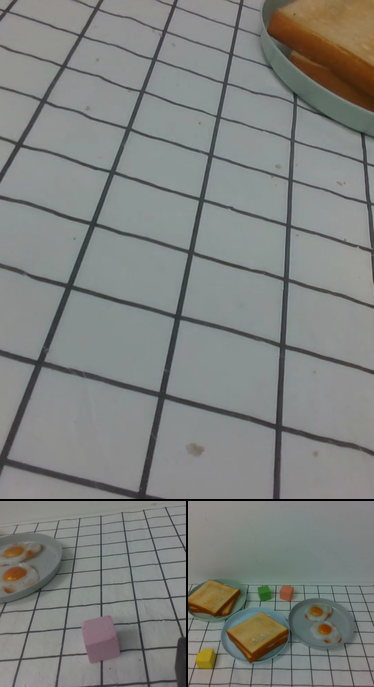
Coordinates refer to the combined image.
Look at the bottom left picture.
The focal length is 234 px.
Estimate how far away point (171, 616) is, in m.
0.30
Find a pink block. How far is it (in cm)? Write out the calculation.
Location: (100, 638)
Opposite edges: (95, 618), (106, 659)
Size in pixels = √((106 − 95)² + (659 − 618)²) = 42 px
Actual size ≈ 4.7 cm
Distance from the camera = focal length × actual size ÷ size in pixels = 234 × 4.7 ÷ 42 = 26.2 cm
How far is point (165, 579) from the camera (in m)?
0.35
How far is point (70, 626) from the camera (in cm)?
30.6
